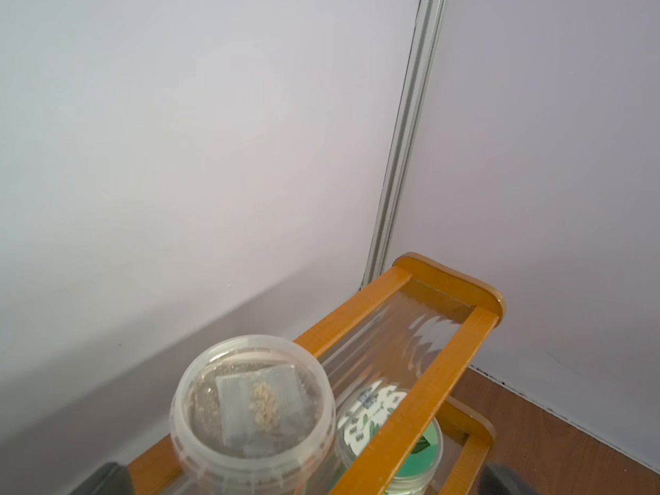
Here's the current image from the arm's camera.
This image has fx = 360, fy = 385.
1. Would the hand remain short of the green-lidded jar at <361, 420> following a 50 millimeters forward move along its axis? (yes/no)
Yes.
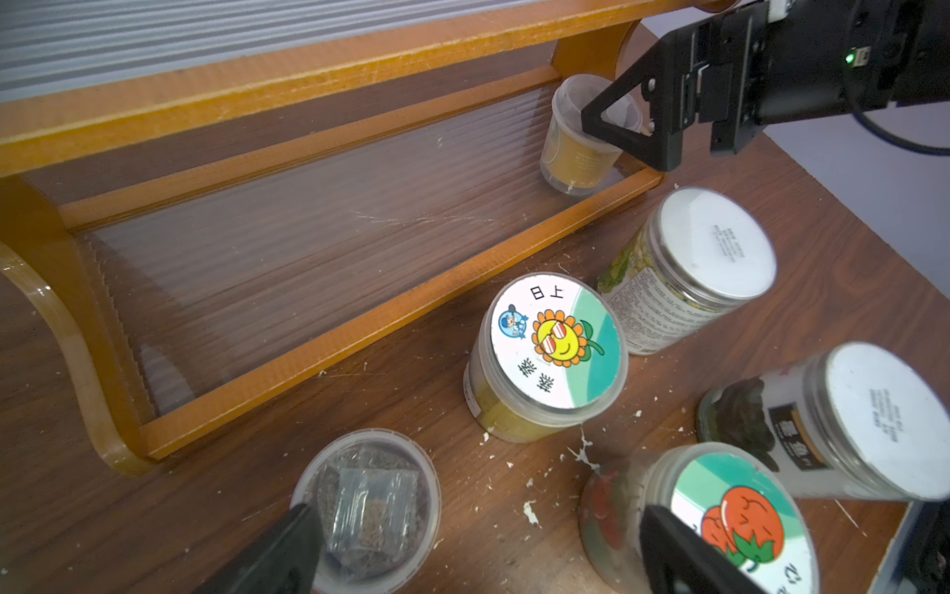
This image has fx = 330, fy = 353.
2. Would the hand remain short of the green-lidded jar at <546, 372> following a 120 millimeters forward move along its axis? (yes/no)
No.
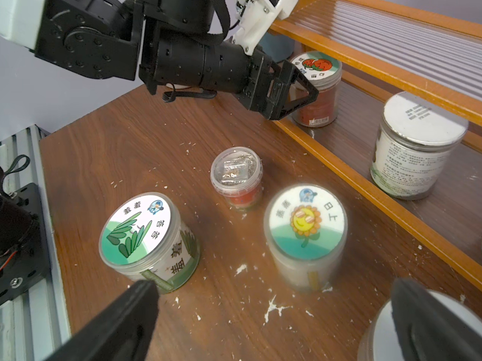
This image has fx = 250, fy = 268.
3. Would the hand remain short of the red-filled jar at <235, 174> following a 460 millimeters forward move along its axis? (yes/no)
No.
